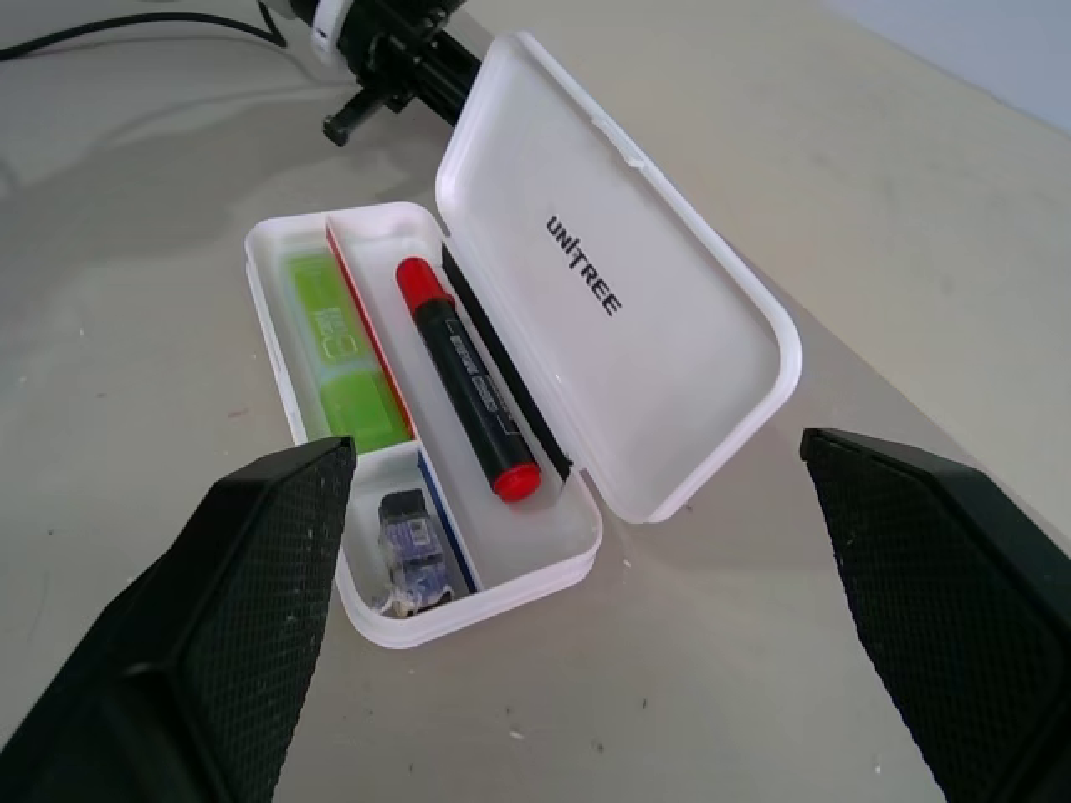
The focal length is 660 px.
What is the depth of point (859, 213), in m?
0.384
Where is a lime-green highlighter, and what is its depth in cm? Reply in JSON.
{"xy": [358, 400], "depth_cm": 23.4}
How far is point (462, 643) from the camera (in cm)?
19.5
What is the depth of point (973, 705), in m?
0.065
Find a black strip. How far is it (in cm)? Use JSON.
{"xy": [489, 335], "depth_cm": 26.7}
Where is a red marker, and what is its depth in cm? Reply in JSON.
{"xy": [511, 469], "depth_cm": 22.1}
